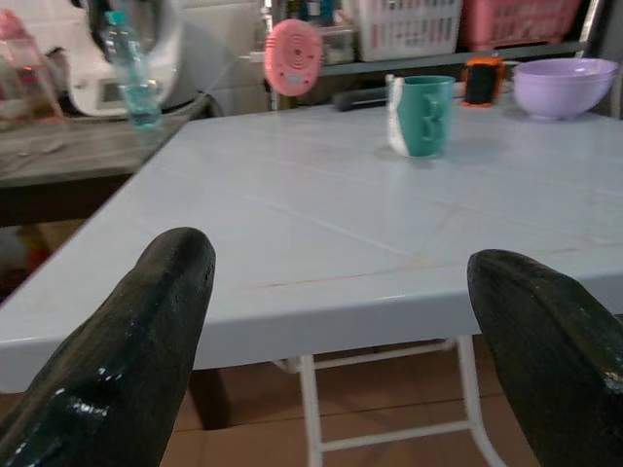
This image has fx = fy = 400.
- Range to the point at [396, 173], in inches? Number only.
= 18.8
- Range to the point at [581, 249], in inches? Number only.
= 11.6
- Range to the point at [157, 324], in inches? Number only.
= 2.7
- Range to the point at [569, 264], in inches? Number only.
= 11.0
- Range to the point at [568, 264], in inches? Number only.
= 11.0
- Range to the point at [431, 34], in inches? Number only.
= 34.5
- I need the actual distance from the point at [431, 34] to the point at [157, 324], not the on-screen one. Use inches. Number only.
= 38.3
